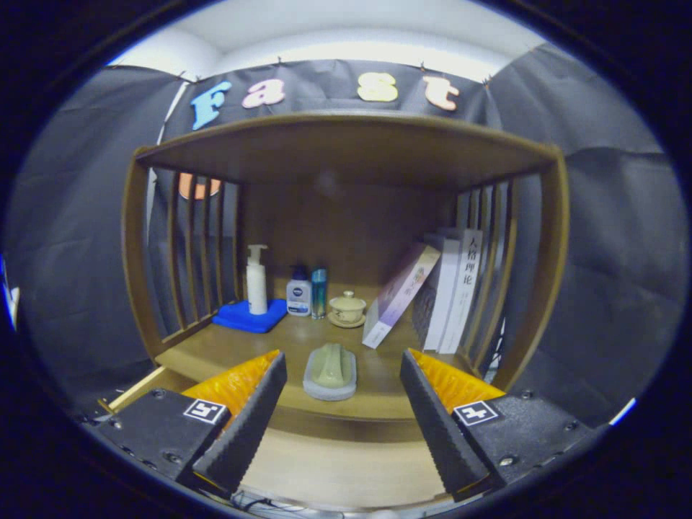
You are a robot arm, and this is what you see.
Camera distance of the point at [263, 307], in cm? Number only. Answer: 51.2
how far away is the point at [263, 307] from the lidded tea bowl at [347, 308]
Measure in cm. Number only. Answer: 20.1
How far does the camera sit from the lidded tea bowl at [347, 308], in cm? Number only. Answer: 48.0
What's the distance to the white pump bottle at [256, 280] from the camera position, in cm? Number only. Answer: 50.0
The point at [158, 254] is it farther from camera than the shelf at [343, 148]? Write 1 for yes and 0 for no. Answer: 1
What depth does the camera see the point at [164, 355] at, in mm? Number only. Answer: 281
